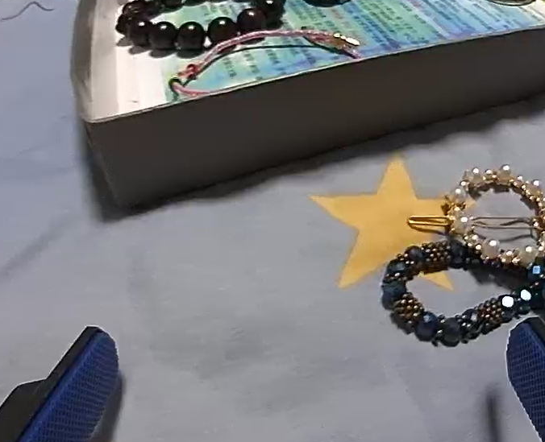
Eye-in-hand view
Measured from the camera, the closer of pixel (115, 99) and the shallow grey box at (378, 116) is the shallow grey box at (378, 116).
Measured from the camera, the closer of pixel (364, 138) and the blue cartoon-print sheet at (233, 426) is the blue cartoon-print sheet at (233, 426).
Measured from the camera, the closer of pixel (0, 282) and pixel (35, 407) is pixel (35, 407).
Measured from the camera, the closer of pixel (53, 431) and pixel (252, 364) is pixel (53, 431).
